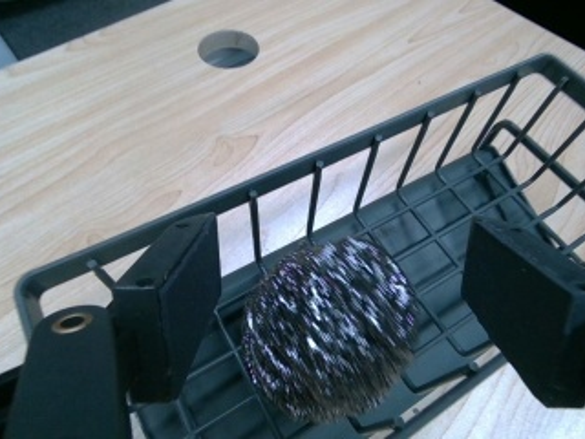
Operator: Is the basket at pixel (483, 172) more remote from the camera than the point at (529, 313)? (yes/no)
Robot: yes
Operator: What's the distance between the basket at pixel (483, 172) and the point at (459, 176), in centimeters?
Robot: 1.3 centimeters
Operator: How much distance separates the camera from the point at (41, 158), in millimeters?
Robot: 259 millimeters
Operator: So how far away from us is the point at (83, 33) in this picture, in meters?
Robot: 1.298 meters
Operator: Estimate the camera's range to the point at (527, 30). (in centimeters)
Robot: 36.0 centimeters
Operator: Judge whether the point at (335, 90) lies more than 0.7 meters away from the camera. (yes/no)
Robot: no
